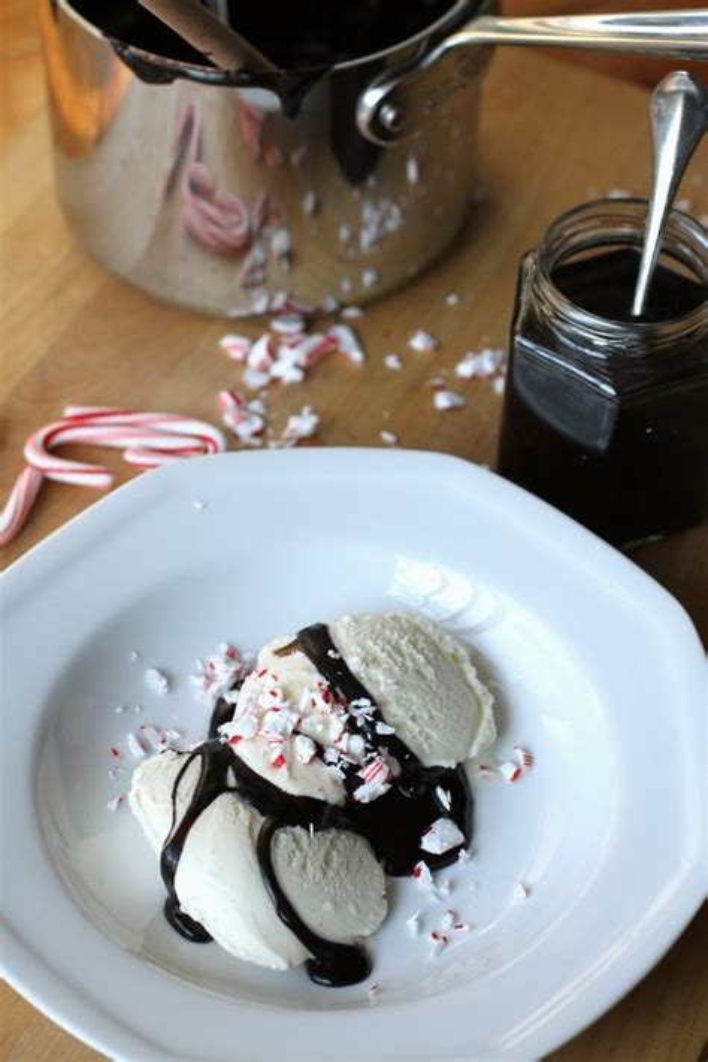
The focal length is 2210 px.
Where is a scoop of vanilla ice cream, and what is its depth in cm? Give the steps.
Pixel: (236, 877)
Opposite edges: (129, 796), (374, 931)
Size in the image = √((374 - 129)² + (931 - 796)²) = 280 px
Physical size ≈ 8.0 cm
Depth = focal length · physical size / size in the image = 2210 · 8.0 / 280 = 63.1 cm
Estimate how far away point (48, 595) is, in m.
0.690
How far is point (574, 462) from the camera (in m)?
0.726
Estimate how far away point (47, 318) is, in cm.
83.9
